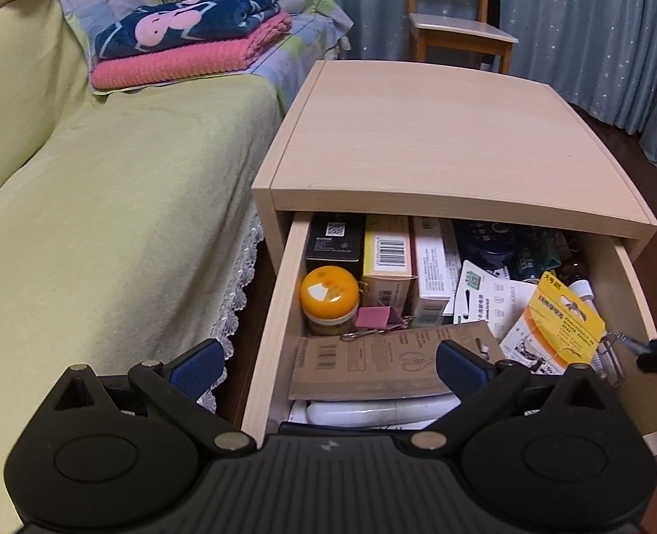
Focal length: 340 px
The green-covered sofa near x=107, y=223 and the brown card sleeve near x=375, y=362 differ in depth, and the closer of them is the brown card sleeve.
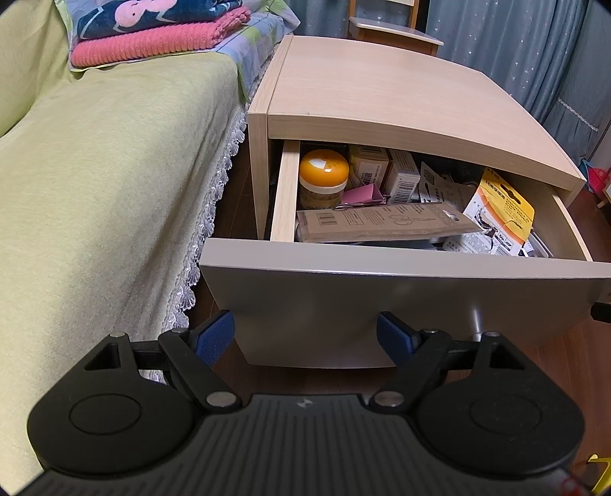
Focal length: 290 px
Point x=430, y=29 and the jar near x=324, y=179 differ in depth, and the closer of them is the jar near x=324, y=179.
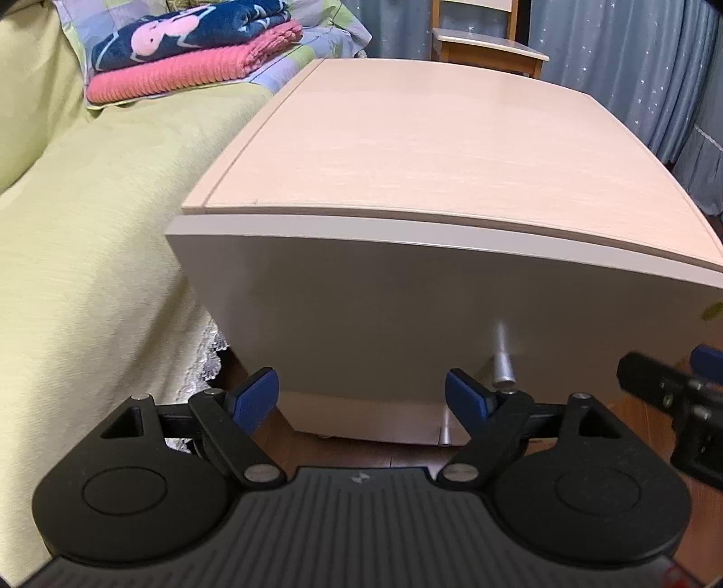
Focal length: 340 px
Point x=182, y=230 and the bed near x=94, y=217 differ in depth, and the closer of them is point x=182, y=230.
